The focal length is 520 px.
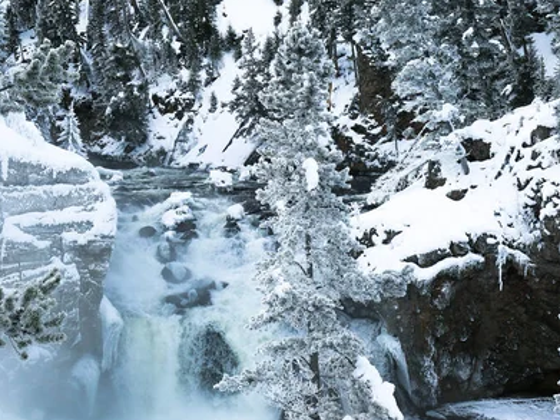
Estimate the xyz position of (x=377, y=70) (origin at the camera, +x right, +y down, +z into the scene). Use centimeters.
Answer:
(867, -1242, 4631)

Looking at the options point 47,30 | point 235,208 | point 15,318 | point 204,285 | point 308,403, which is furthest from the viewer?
point 47,30

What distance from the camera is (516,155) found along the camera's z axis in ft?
65.0

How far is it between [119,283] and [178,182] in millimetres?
17068

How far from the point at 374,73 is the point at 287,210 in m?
39.6

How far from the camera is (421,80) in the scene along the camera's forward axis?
77.6 feet

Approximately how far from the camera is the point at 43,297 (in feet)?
18.1

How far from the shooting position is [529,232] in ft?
59.4

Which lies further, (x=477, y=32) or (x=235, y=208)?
(x=235, y=208)

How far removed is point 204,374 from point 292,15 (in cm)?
5087

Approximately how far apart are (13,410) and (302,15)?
5616 centimetres

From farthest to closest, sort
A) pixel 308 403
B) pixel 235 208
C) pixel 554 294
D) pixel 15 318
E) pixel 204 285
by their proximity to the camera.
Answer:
1. pixel 235 208
2. pixel 204 285
3. pixel 554 294
4. pixel 308 403
5. pixel 15 318

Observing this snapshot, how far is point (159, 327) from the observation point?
2218 centimetres

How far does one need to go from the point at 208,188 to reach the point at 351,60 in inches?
1019

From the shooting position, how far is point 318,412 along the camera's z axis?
9.64 m

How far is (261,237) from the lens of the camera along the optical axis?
28.2 m

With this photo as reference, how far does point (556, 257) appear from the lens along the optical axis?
17422mm

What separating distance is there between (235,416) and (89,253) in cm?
859

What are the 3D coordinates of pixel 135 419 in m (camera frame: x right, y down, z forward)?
(-5.68, 8.20, 20.34)

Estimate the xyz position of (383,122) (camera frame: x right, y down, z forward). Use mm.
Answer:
(8966, -7630, 45312)

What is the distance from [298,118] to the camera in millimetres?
10131

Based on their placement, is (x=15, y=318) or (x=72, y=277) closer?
(x=15, y=318)

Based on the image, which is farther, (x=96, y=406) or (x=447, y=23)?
(x=447, y=23)
